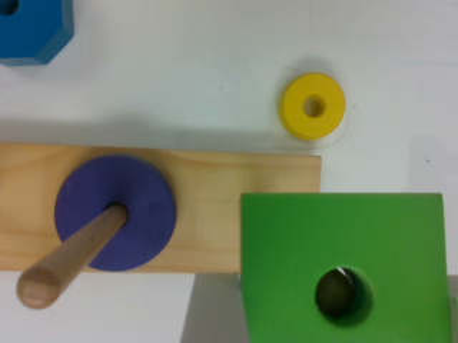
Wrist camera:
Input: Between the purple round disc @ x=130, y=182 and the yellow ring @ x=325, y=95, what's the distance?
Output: 0.147 m
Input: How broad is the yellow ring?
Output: 0.045 m
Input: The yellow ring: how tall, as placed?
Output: 0.017 m
